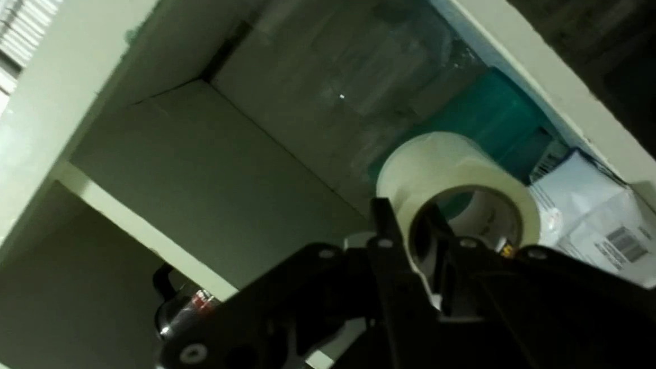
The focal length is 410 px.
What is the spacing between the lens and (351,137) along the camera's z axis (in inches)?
22.80

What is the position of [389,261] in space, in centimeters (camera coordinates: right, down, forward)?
(1.7, 2.2, 11.8)

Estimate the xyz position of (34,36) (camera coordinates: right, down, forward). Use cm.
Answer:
(-42.3, -21.3, 59.3)

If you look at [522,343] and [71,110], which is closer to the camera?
[522,343]

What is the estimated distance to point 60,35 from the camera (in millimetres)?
246

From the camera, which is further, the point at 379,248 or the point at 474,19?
the point at 474,19

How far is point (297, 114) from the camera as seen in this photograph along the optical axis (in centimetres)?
58.0

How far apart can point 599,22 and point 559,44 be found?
0.044 metres

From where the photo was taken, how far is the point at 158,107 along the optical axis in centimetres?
44.6

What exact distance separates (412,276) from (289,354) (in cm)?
3.6

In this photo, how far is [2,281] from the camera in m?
0.396

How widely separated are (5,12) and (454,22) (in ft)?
2.046

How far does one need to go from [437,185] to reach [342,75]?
246mm

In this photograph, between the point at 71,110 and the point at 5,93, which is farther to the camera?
the point at 5,93

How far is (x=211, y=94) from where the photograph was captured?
561 mm

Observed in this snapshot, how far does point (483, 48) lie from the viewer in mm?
304

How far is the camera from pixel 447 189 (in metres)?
0.162

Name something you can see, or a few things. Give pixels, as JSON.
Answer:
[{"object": "roll", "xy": [436, 162]}]
